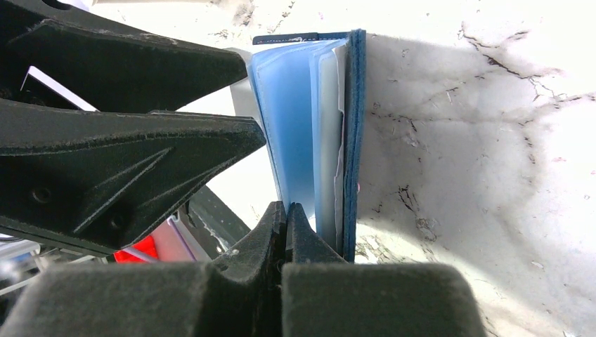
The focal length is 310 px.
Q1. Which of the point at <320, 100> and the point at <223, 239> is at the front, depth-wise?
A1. the point at <320, 100>

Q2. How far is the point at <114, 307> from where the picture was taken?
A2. 3.1 cm

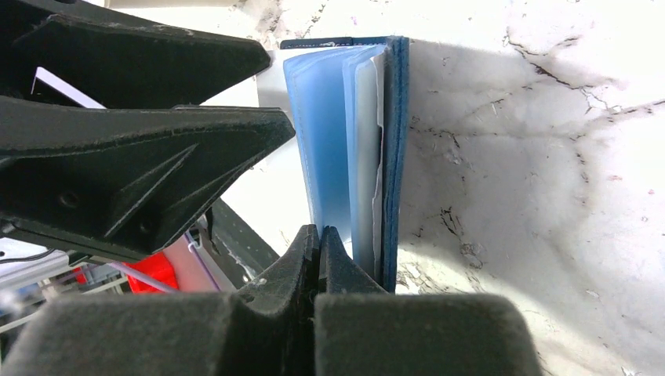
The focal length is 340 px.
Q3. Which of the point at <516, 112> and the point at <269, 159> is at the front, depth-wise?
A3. the point at <516, 112>

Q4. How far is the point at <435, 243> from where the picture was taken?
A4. 15.8 cm

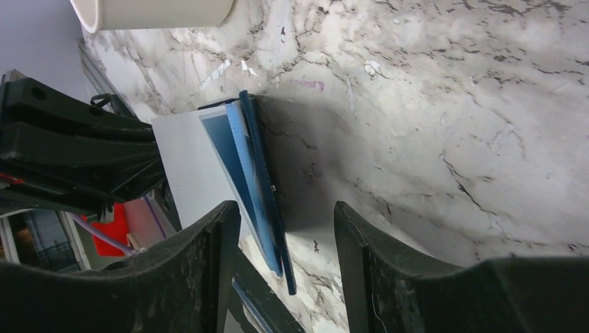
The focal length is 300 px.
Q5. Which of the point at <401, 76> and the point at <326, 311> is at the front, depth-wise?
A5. the point at <401, 76>

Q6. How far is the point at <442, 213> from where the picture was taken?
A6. 12.9 cm

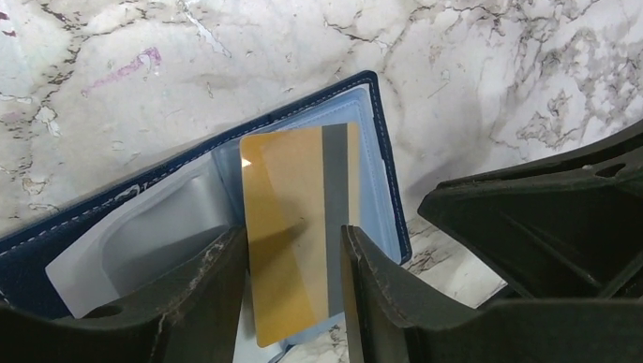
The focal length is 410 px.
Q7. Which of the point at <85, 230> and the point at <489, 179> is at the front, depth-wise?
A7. the point at <85, 230>

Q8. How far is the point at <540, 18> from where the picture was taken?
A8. 25.7 cm

